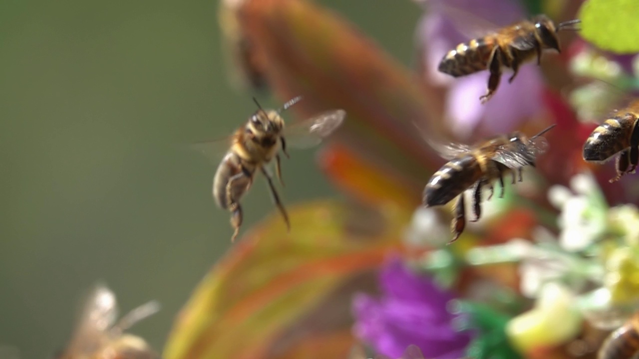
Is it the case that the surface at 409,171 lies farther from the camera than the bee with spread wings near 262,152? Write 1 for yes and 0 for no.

1

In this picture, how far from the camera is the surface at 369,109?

16.9 centimeters

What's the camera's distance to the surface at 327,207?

17.5 centimeters

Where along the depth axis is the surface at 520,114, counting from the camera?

15.5 centimeters

